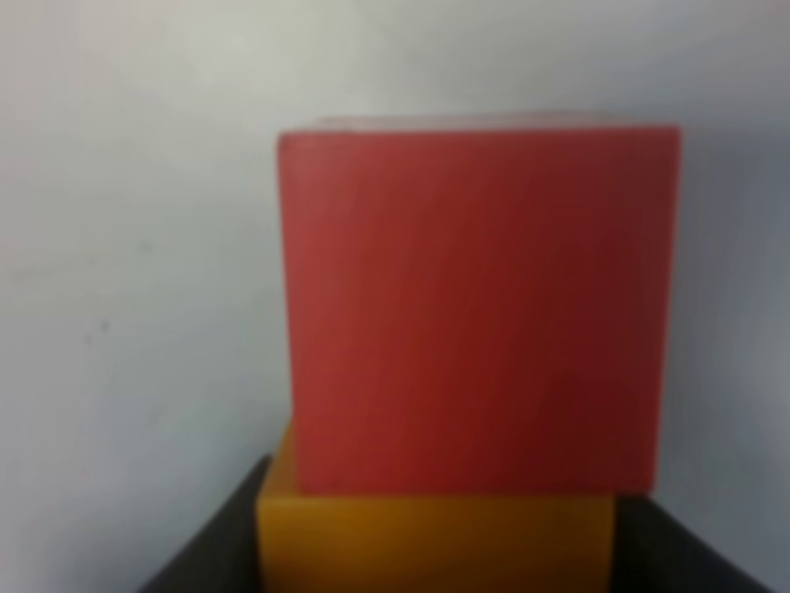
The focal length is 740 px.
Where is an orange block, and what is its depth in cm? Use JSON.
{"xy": [432, 544], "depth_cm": 9.3}
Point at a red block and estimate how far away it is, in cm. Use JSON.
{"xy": [475, 310], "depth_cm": 8.1}
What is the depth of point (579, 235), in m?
0.079
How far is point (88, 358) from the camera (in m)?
0.123
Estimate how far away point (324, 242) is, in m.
0.079
